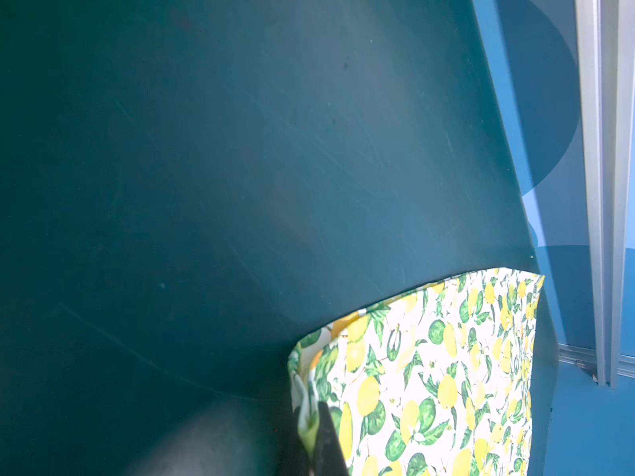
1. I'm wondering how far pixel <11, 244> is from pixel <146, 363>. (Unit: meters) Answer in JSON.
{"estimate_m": 0.043}
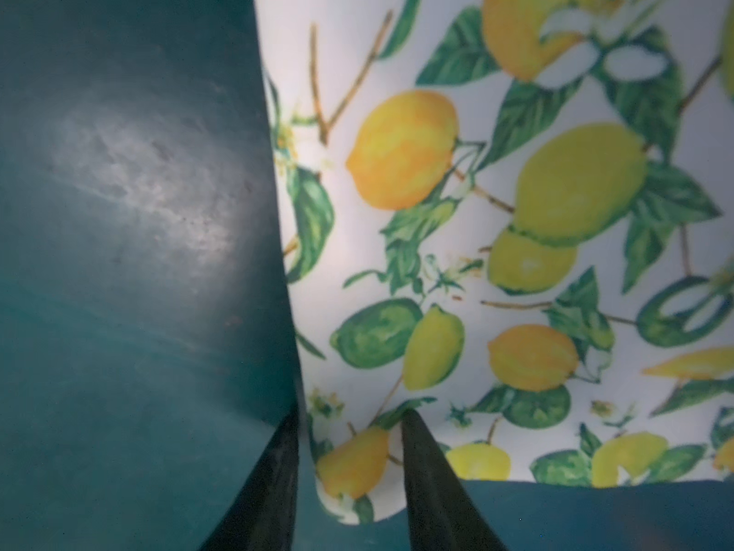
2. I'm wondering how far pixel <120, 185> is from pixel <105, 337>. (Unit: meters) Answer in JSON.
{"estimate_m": 0.040}
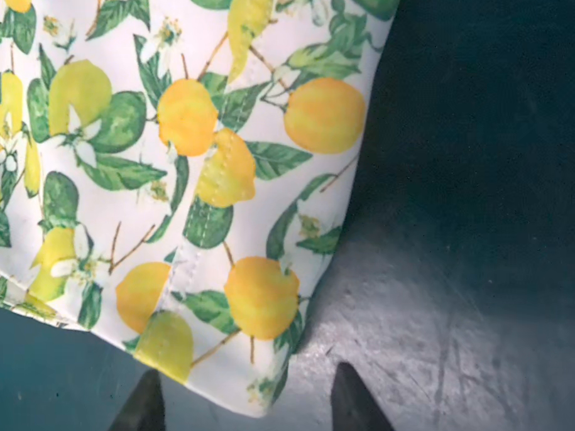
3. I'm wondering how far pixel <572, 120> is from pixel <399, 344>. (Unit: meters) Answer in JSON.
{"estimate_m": 0.082}
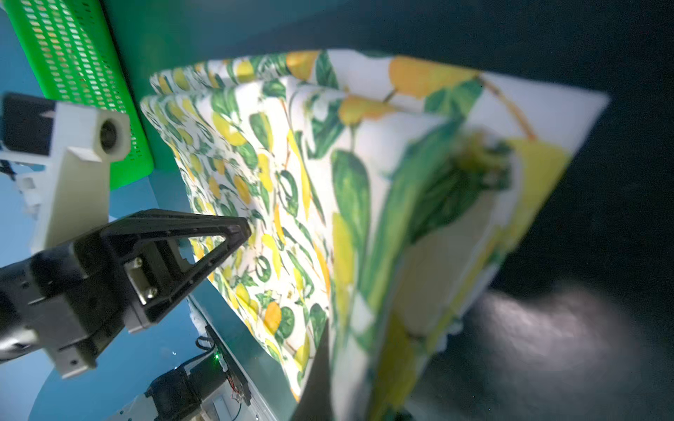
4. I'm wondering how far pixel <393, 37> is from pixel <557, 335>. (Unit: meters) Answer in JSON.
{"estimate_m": 0.105}
